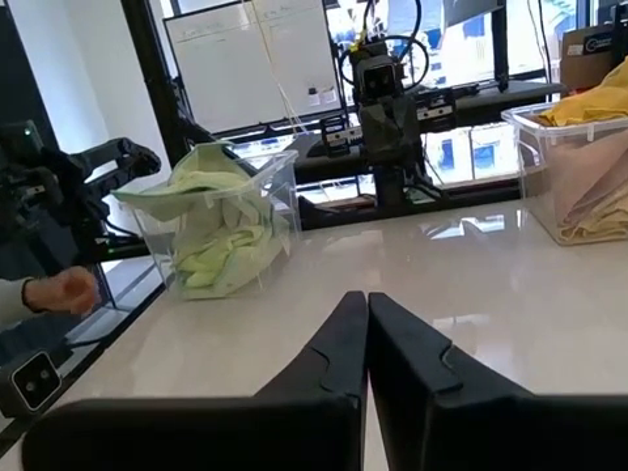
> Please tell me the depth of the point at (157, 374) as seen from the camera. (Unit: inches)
17.0 inches
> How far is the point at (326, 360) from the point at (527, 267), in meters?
0.487 meters
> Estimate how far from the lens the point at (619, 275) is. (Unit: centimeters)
43.1 centimeters
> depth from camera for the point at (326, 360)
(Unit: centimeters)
6.9 centimeters
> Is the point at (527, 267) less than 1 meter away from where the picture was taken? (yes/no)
Yes
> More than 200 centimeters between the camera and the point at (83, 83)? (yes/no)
Yes
